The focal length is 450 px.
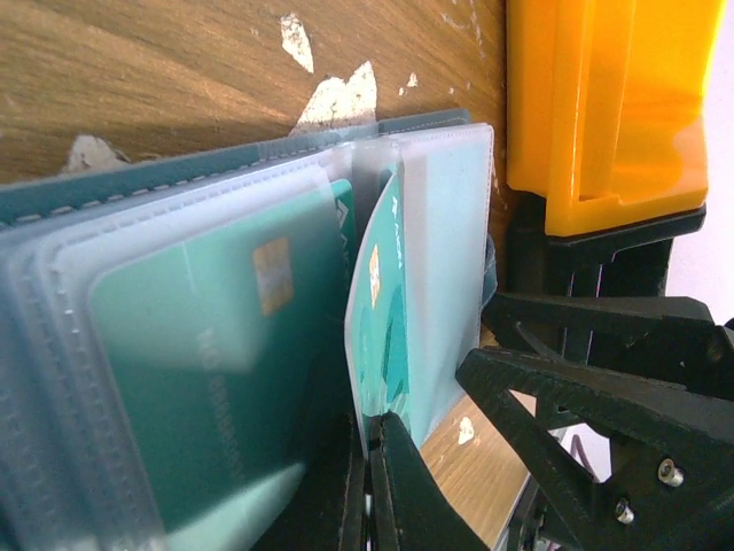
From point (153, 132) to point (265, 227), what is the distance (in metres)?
0.020

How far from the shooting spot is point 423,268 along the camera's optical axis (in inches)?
4.57

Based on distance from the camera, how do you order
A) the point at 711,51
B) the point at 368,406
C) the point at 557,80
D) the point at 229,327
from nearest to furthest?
1. the point at 229,327
2. the point at 368,406
3. the point at 557,80
4. the point at 711,51

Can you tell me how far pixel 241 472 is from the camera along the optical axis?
6.8 cm

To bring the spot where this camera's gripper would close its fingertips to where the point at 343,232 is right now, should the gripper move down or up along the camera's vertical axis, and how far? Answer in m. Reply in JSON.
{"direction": "up", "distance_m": 0.043}

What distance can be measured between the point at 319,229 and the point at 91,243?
0.038 m

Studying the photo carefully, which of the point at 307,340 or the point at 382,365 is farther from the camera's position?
the point at 382,365

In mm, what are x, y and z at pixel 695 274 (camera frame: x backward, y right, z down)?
(-615, 457, -8)

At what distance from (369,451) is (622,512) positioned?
0.329 feet

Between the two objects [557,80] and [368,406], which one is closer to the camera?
[368,406]

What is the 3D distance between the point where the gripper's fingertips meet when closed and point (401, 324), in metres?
0.029

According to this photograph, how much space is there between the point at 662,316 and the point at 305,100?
0.150 m

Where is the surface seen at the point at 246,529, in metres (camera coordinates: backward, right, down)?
(-0.071, -0.019, 0.040)

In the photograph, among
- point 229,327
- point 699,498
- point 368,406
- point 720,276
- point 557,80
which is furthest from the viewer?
point 720,276

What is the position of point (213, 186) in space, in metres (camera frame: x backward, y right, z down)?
(-0.059, -0.020, -0.012)

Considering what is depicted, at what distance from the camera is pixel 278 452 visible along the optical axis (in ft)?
0.251

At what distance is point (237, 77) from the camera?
72mm

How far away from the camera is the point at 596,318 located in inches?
6.68

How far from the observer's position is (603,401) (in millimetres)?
128

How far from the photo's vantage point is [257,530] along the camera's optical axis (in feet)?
0.244

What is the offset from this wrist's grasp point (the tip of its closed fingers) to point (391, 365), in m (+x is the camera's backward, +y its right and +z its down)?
(-0.010, 0.005, -0.014)

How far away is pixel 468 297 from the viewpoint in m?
0.149

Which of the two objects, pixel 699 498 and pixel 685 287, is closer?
pixel 699 498

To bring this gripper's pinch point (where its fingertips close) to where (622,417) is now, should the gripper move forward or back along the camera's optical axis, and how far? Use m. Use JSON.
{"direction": "forward", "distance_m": 0.030}

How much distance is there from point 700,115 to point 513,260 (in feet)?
0.458

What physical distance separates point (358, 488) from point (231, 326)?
0.032m

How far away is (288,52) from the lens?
8.0 centimetres
